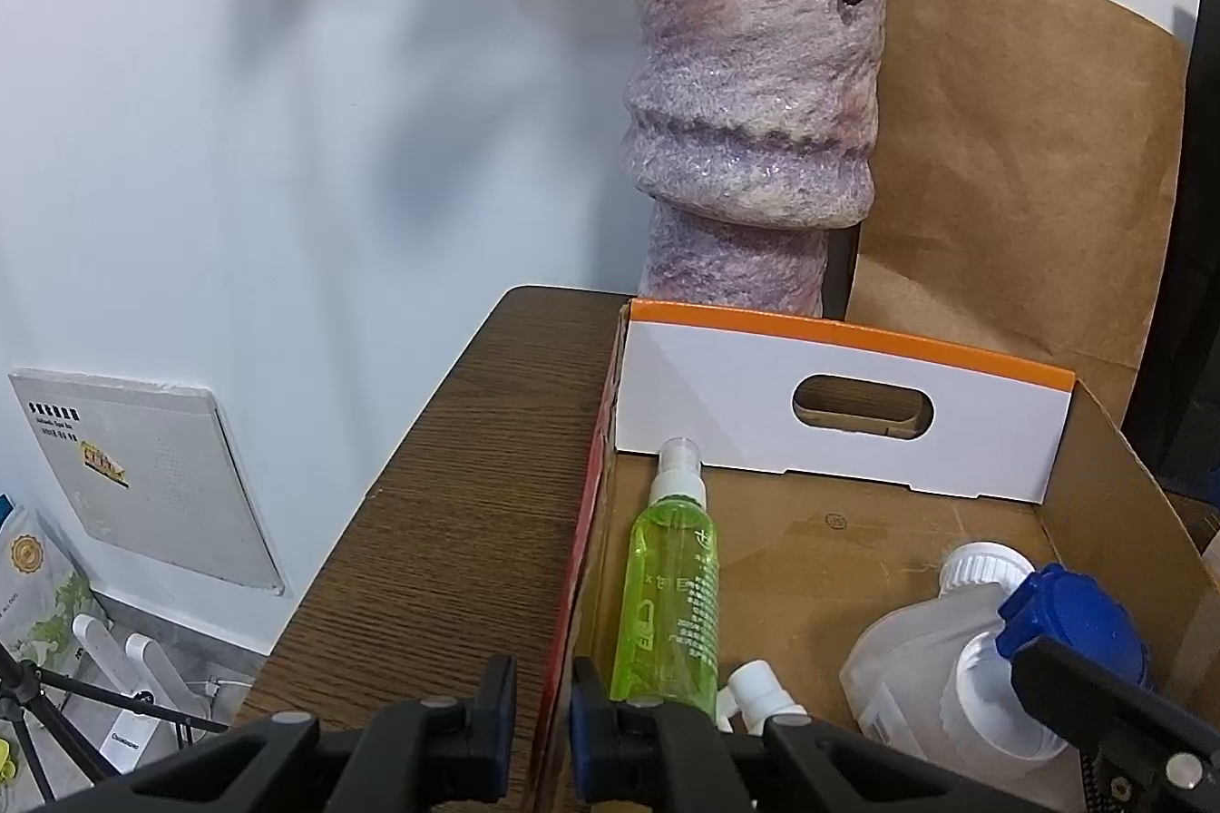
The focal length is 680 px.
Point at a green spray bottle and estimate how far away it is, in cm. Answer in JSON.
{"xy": [669, 598], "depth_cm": 20.9}
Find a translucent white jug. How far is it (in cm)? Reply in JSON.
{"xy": [937, 680], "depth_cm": 16.9}
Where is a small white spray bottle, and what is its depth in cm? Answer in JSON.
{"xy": [760, 689], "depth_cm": 19.6}
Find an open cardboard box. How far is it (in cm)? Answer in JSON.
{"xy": [846, 407], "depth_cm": 28.5}
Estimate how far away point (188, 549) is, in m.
0.86
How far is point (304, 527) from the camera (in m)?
0.76
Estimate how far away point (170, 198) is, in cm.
50.2
